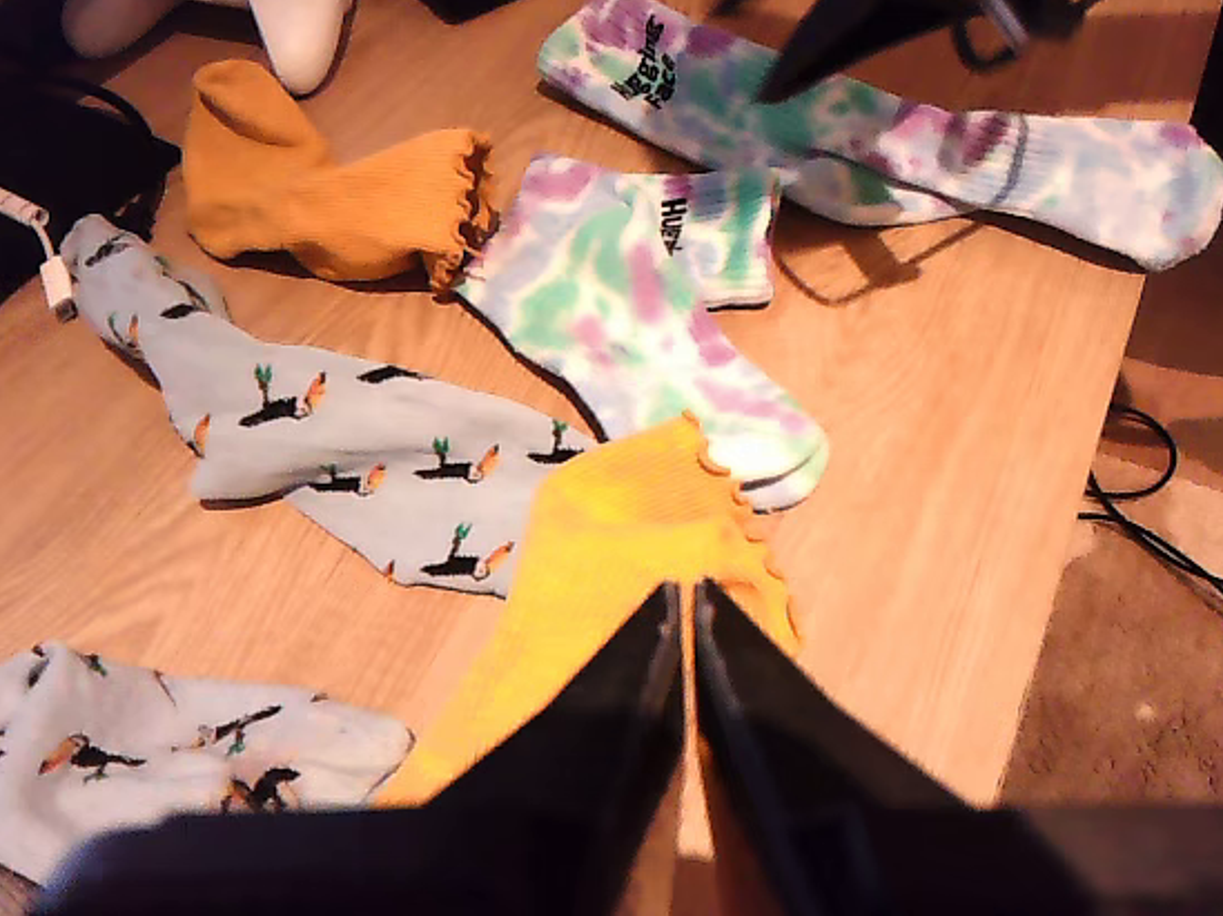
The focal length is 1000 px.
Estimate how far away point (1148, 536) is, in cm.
118.3
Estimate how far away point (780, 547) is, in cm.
35.3
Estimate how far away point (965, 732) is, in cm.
31.1
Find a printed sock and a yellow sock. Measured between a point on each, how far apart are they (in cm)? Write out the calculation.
Printed sock: pixel (1139, 190), depth ≈ 42.3 cm
Yellow sock: pixel (633, 515), depth ≈ 32.8 cm
Offset across the image ≈ 24.3 cm
Depth offset = 42.3 - 32.8 = 9.5 cm
Total distance = √(offset across the image² + depth offset²) = √(24.3² + 9.5²) = 26.1 cm
